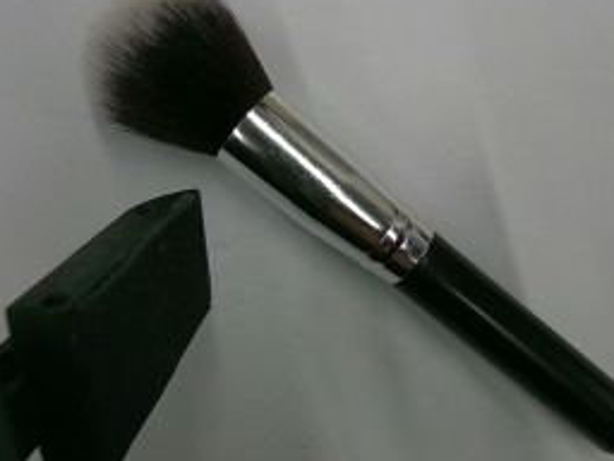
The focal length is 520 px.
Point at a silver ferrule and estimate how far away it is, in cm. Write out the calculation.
Position in the image: (274, 150)
Endpoints: (241, 120), (410, 269)
Apparent size = √((410 - 241)² + (269 - 120)²) = 225 px
Actual size ≈ 5.1 cm
Distance from the camera = focal length · actual size / apparent size = 520 · 5.1 / 225 = 11.8 cm
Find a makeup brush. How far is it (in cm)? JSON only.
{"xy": [178, 78], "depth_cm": 11.1}
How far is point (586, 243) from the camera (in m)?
0.149
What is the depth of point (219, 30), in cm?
11.4
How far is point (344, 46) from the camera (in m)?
0.138
